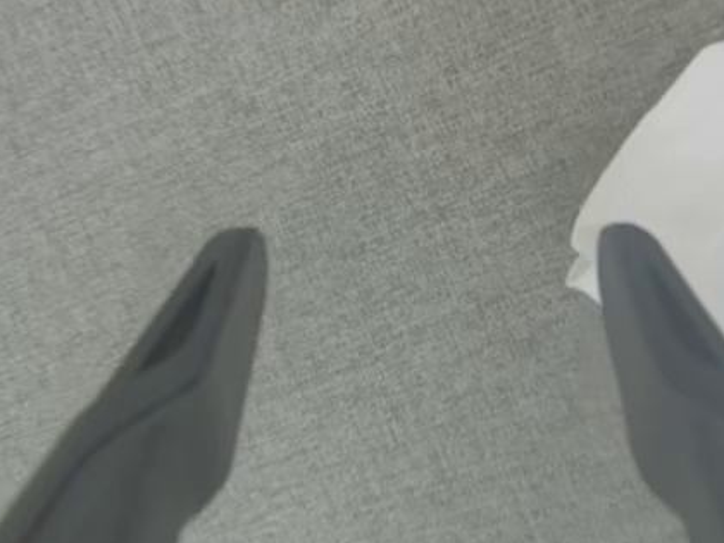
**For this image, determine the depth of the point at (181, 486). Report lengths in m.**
The depth is 0.087 m.

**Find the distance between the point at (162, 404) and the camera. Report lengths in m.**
The depth is 0.083 m.

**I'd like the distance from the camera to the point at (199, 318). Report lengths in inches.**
About 3.7 in from the camera.

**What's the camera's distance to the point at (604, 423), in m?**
Close to 0.164 m.

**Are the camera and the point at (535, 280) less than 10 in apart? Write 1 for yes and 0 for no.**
1

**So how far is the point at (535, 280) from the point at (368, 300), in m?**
Best guess: 0.034 m.

